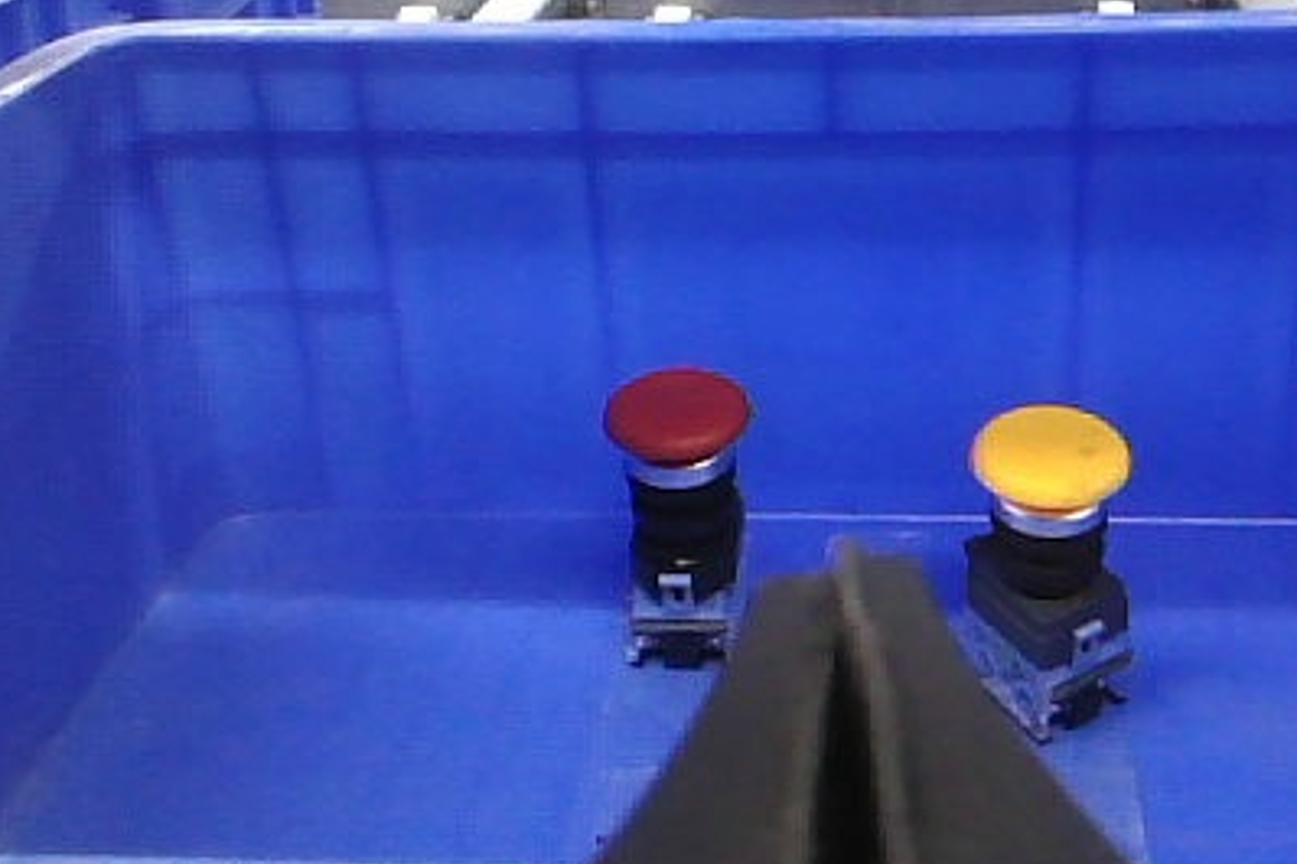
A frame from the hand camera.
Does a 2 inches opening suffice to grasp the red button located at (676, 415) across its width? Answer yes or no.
yes
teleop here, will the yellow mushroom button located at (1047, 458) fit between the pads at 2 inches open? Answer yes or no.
yes
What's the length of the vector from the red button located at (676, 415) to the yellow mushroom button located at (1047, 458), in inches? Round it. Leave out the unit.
4
